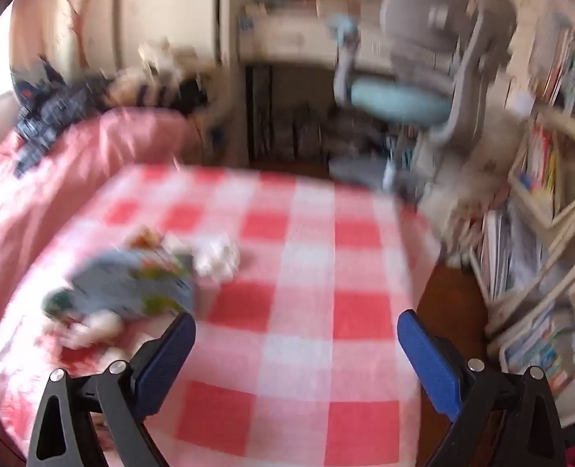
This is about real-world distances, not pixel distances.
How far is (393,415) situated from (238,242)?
232 millimetres

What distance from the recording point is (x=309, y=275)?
24.6 centimetres

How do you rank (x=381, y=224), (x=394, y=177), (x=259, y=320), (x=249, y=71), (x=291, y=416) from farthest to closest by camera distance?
(x=249, y=71) > (x=394, y=177) > (x=381, y=224) > (x=259, y=320) > (x=291, y=416)

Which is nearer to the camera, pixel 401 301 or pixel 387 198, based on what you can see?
pixel 401 301

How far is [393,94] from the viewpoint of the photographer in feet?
1.60

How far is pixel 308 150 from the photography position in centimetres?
131.3

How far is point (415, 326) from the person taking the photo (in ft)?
0.29

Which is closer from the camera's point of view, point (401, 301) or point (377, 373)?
point (377, 373)

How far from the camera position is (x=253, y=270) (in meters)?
0.25

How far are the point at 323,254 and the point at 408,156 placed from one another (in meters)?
1.13

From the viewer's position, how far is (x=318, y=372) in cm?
17.3

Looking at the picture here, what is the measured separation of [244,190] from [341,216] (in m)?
0.14

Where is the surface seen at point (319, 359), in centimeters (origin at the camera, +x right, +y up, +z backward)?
(2.5, -10.1, -18.2)

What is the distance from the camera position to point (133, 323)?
191 mm

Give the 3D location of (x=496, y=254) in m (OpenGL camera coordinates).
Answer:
(0.629, -0.056, -0.554)

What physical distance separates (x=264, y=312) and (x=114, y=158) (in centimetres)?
45.0

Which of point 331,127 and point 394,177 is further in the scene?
point 331,127

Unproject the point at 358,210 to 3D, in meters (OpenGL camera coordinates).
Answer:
(0.094, 0.032, -0.324)

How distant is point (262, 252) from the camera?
0.27 m

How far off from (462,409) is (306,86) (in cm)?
160.5

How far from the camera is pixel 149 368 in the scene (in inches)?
2.61

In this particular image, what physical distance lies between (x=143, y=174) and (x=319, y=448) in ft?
1.54

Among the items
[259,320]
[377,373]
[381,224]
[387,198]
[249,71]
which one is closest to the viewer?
[377,373]
